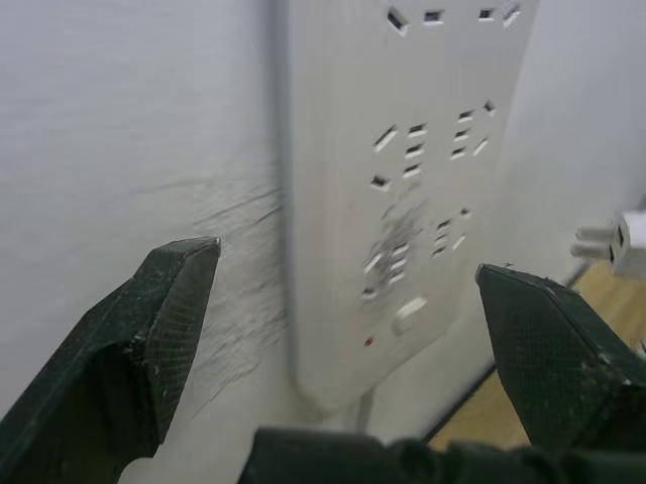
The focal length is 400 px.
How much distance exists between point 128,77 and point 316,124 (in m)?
0.044

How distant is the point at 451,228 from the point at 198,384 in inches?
4.29

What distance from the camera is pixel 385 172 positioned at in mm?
118

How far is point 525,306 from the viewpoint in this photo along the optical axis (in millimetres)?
83

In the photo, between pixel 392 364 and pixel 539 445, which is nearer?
pixel 539 445

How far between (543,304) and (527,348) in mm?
11

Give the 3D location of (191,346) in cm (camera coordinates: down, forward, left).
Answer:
(2.3, 8.4, 2.7)

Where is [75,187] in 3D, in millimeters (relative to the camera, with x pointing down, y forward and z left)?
(-12, 89, 55)

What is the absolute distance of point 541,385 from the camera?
0.076 meters

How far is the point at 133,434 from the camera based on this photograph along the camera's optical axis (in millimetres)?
67

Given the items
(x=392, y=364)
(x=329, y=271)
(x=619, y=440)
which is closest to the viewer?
(x=619, y=440)

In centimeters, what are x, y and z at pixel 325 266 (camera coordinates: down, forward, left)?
(0.8, 12.2, -0.2)

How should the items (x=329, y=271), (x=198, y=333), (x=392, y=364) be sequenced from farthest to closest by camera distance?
(x=392, y=364) → (x=329, y=271) → (x=198, y=333)

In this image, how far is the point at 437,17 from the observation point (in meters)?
0.104

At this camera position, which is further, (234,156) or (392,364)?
(392,364)

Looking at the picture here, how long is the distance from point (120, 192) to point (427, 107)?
0.087 metres

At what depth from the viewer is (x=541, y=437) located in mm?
74

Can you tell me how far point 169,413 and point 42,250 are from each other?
49 millimetres

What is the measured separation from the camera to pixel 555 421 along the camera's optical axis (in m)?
0.071

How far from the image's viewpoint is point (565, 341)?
70 mm

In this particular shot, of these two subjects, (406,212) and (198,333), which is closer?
(198,333)

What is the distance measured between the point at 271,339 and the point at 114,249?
69 mm

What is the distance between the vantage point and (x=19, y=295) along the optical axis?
0.090m
